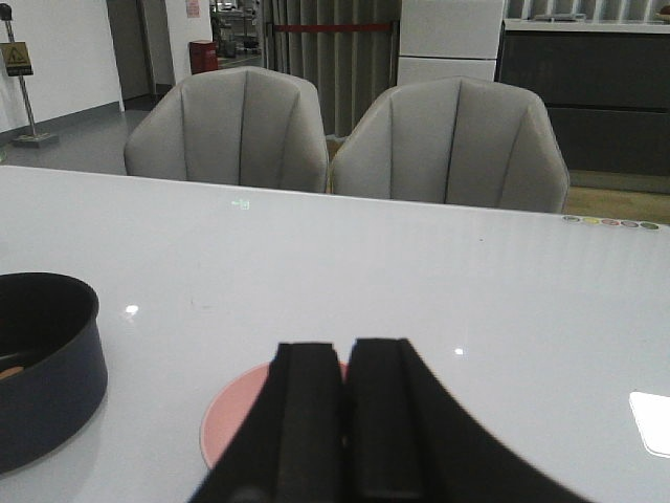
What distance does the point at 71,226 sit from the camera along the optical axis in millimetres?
800

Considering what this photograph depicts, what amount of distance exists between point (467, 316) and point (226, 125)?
868 mm

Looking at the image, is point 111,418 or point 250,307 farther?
point 250,307

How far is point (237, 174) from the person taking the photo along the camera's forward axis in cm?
127.9

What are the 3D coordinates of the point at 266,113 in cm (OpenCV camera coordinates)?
(-15.4, -29.6, 121.6)

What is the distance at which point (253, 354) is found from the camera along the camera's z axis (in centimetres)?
51.3

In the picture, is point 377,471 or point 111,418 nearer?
point 377,471

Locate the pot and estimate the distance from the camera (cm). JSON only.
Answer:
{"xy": [41, 367], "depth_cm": 36.6}

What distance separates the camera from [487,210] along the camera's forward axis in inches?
33.79

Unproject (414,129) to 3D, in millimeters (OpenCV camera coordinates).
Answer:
(182, -244, 1147)

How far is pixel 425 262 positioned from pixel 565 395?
265 mm

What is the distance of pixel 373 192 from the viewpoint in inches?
45.23

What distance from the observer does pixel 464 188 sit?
3.746 feet

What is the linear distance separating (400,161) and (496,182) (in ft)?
0.695

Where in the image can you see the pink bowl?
[236,420]

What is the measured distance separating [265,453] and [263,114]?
1.200m

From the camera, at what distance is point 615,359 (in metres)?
0.510

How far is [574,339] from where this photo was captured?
0.540 m

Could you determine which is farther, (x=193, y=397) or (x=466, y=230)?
(x=466, y=230)
